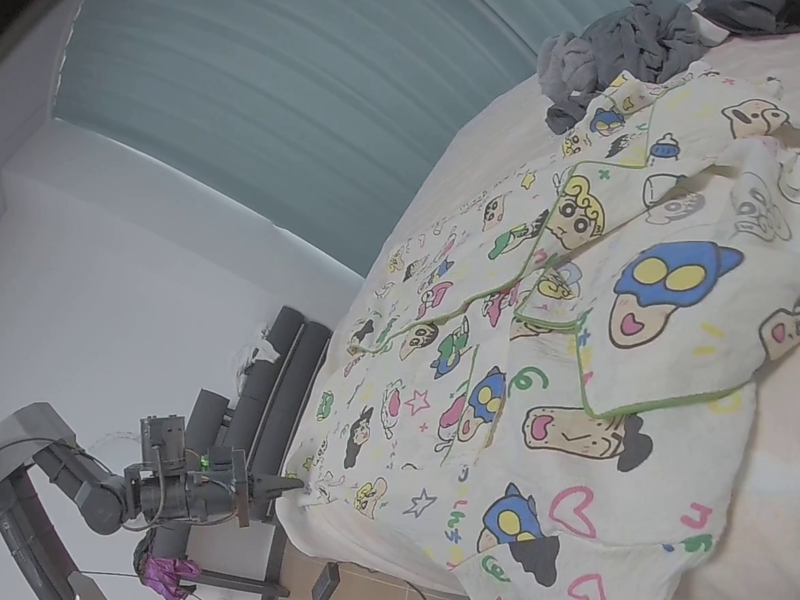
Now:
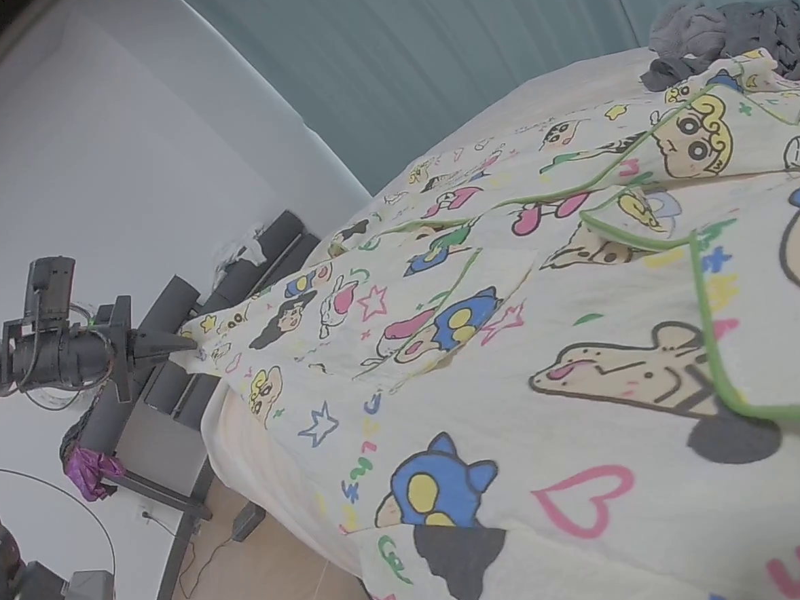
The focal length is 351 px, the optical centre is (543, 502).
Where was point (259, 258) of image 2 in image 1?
[273, 355]
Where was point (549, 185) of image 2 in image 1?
[496, 277]
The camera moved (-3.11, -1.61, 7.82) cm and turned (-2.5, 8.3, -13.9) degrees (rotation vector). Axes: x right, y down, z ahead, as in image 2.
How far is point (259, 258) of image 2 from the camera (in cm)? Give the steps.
Same point in image 1: (273, 355)
Lens distortion: too large to triangulate
Depth by eye ≈ 121.8 cm
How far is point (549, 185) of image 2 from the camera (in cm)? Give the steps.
Same point in image 1: (496, 277)
Lens distortion: too large to triangulate
Depth by eye ≈ 15.8 cm
